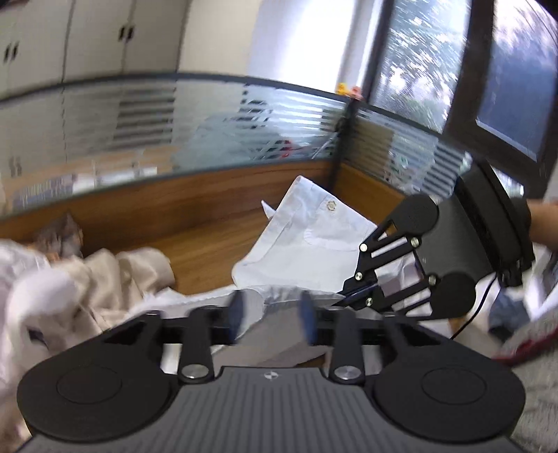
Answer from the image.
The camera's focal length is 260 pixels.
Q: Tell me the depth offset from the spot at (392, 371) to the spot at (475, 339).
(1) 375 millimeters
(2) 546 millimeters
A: (2) 546 millimeters
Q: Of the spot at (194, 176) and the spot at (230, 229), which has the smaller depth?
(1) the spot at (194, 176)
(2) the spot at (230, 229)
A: (1) the spot at (194, 176)
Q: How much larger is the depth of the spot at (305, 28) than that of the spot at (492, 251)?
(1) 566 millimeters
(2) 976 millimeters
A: (2) 976 millimeters
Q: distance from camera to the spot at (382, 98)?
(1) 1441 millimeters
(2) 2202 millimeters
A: (1) 1441 millimeters
